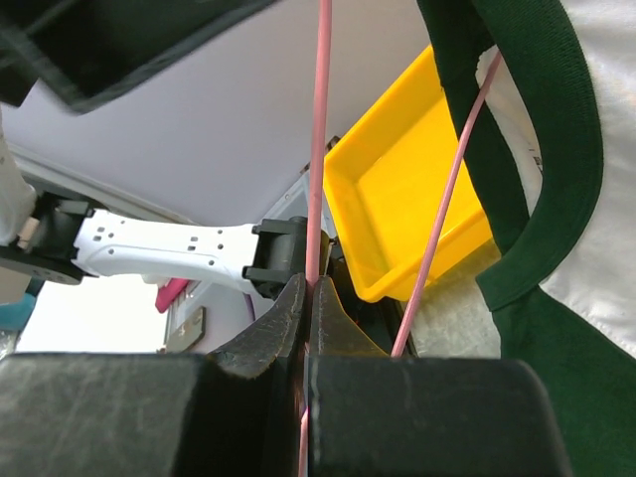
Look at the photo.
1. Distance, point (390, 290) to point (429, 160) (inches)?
About 7.3 inches.
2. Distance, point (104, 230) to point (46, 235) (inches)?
About 2.2 inches.
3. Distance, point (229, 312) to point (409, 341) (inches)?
About 16.1 inches.
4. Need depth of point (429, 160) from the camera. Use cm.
About 47.9 centimetres.
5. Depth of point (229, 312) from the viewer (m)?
About 0.713 metres.
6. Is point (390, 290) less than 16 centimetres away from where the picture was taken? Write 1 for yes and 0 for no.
0
